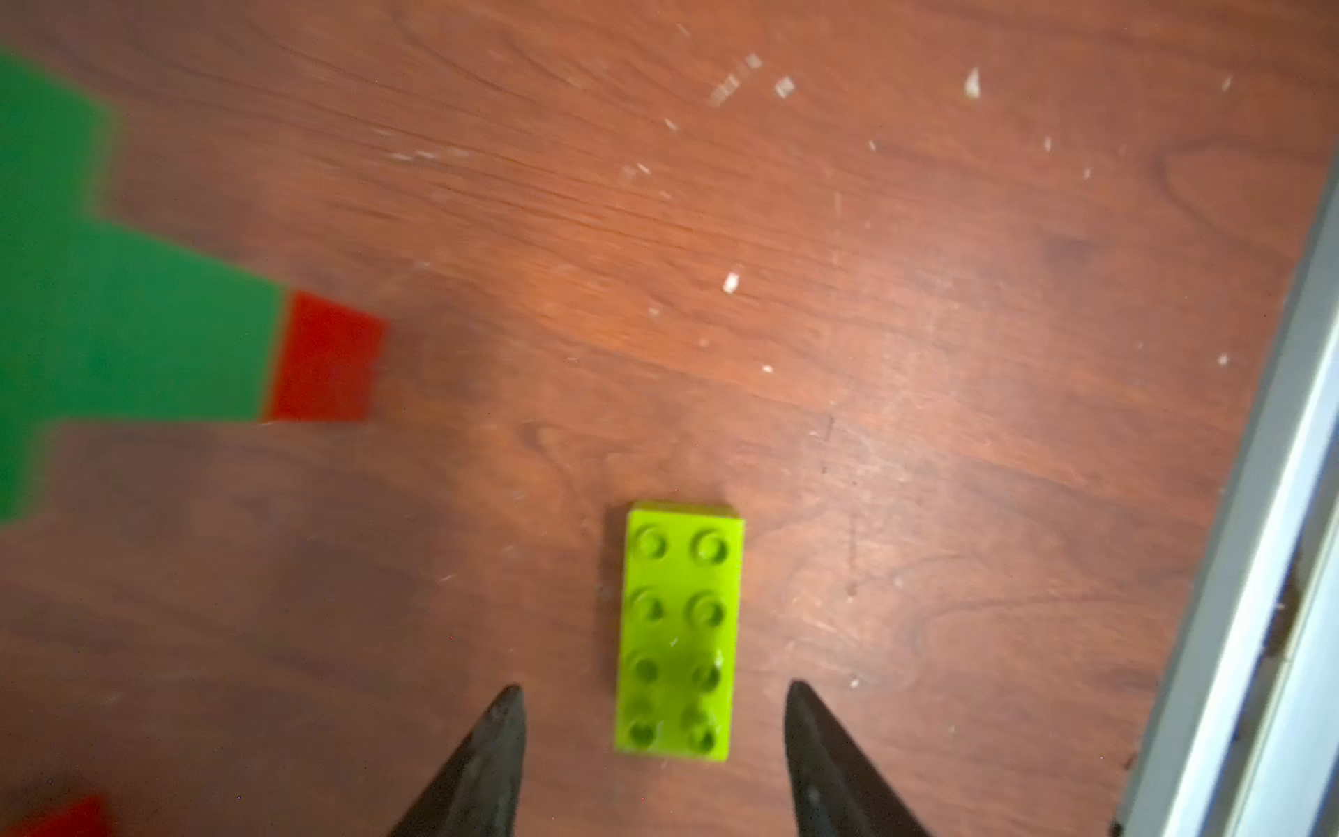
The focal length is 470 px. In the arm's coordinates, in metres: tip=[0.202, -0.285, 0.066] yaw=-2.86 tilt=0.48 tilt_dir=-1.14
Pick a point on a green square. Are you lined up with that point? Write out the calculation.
Green square: at (685, 542)
Going straight down, the gripper lands at: (669, 633)
Offset right in the picture ≈ 0.004 m
Offset up in the picture ≈ 0.023 m
Picture right, in the arm's axes = (cos(yaw), sin(yaw)) = (cos(-2.86), sin(-2.86)) = (-0.961, -0.278)
Picture up, in the arm's axes = (-sin(yaw), cos(yaw)) = (0.278, -0.961)
Move = offset right × picture right + offset up × picture up = 0.004 × (-0.961, -0.278) + 0.023 × (0.278, -0.961) = (0.003, -0.023) m
Goal = tip + move = (0.202, -0.285) + (0.003, -0.023) = (0.205, -0.308) m
Distance to move = √(0.003² + (-0.023)²) = 0.023 m
Lined up (within 0.02 m)? 0.023 ≥ 0.02, so no
